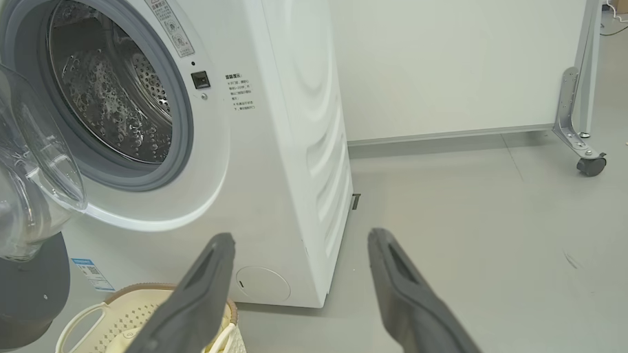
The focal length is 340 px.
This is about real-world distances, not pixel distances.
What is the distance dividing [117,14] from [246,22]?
0.18 meters

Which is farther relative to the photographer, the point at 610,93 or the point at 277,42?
the point at 610,93

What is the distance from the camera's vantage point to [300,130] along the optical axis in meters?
0.54

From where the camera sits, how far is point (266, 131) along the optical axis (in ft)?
1.50

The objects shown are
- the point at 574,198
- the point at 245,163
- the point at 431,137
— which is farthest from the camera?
the point at 431,137

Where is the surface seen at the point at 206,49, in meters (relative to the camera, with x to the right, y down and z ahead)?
(-0.131, -0.153, 0.419)

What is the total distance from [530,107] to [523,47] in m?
0.17

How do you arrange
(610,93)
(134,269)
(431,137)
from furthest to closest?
(610,93), (431,137), (134,269)

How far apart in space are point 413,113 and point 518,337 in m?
0.69

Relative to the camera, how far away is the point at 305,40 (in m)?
0.56

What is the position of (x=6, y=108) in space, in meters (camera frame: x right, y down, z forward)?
(-0.369, -0.083, 0.393)

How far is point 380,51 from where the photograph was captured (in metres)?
0.99

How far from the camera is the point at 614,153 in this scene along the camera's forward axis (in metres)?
0.95

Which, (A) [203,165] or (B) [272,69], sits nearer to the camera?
(B) [272,69]

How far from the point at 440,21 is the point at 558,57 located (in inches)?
12.92

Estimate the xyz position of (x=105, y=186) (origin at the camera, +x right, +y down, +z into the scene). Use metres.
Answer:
(-0.386, 0.019, 0.618)

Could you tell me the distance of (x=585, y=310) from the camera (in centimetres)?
56.8

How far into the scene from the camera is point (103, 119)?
0.64 metres

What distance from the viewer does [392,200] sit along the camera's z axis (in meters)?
0.95

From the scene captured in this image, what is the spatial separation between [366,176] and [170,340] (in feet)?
3.40

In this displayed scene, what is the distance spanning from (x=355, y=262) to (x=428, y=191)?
0.33 meters

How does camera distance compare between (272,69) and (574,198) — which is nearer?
(272,69)

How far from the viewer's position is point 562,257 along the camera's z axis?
0.68 m
